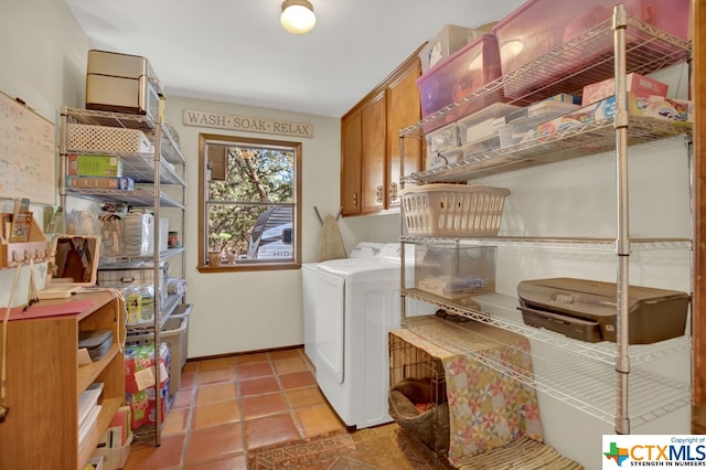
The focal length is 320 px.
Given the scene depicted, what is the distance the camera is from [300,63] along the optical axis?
7.61ft

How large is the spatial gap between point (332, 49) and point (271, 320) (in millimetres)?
2472

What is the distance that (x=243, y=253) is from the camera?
3.33 metres

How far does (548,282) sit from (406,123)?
4.72 feet

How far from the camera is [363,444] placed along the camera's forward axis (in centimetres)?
187

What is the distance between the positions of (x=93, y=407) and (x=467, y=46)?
2.27 m

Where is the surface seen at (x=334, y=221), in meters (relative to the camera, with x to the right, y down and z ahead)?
(-0.19, -0.15, 3.39)

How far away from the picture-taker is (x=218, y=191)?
321 cm

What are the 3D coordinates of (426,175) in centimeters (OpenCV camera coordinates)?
(40, -33, 177)

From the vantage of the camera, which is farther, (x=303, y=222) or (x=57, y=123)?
(x=303, y=222)

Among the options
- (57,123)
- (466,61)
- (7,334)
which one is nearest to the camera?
(7,334)

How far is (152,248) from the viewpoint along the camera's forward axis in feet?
6.60

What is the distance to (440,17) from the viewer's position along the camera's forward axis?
5.90 feet

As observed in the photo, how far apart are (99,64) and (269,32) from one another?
38.1 inches

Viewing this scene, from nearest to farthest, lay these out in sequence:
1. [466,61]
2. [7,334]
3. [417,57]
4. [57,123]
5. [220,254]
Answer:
[7,334] → [466,61] → [57,123] → [417,57] → [220,254]

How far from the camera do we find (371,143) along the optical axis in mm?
2748

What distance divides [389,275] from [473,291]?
56cm

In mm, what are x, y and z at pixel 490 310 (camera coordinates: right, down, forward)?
(757, 416, 1770)

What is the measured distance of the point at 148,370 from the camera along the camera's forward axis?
188 cm

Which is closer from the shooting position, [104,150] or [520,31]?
[520,31]

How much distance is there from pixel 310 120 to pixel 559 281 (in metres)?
2.81

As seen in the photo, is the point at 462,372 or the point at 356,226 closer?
the point at 462,372

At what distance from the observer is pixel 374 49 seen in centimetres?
213
